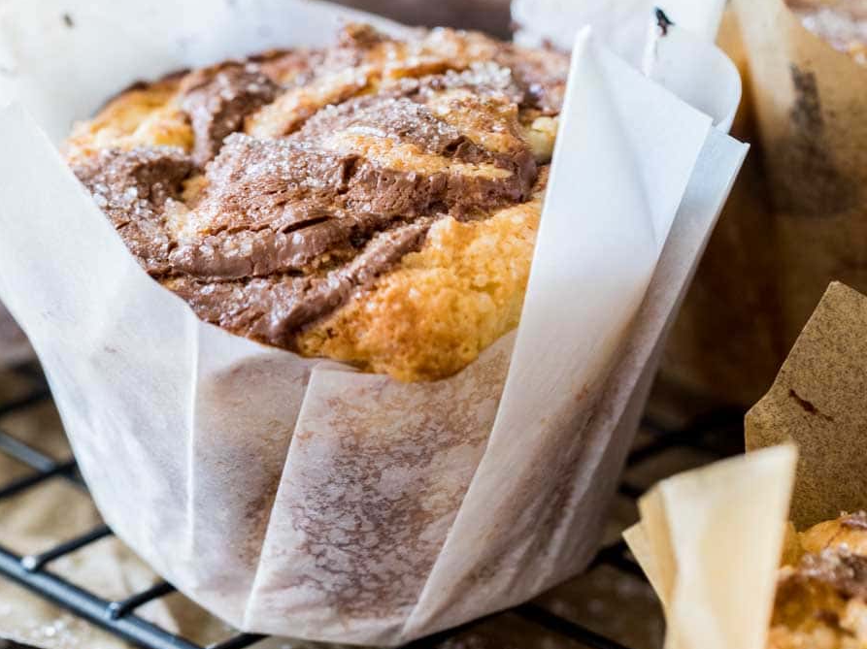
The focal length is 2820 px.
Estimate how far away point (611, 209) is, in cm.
34.8
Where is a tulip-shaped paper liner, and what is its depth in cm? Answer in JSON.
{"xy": [331, 433], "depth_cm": 35.4}
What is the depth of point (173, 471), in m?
0.37
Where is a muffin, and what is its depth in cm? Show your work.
Pixel: (340, 192)
Opposite edges: (78, 178), (543, 195)
Size in pixels = sqrt((543 - 78)^2 + (195 - 178)^2) = 465 px
Actual size: about 6.1 cm
Depth = focal length * actual size / size in pixels = 2820 * 6.1 / 465 = 37.0 cm
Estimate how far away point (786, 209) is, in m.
0.42
